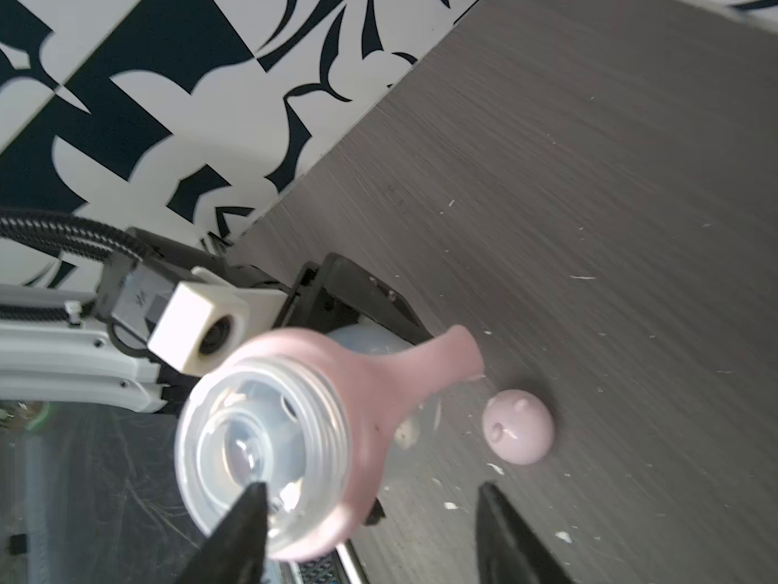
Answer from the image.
[request] how far do the fingers have to go forward to get to the pink domed cap at (518,423)
[reply] ~195 millimetres
[request] I need to center on the pink domed cap at (518,423). Shift left or right?
[reply] right
